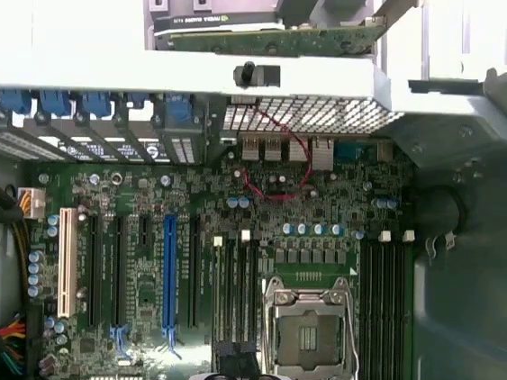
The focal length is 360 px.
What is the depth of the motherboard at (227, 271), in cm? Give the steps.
Actual size ≈ 30.4 cm
Endpoints: (30, 294), (398, 252)
Size in pixels = √((398 − 30)² + (294 − 252)²) = 370 px
Distance from the camera = focal length × actual size / size in pixels = 360 × 30.4 / 370 = 29.6 cm
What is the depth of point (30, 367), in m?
0.27
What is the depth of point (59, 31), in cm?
30.9
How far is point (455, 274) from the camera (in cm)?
25.7
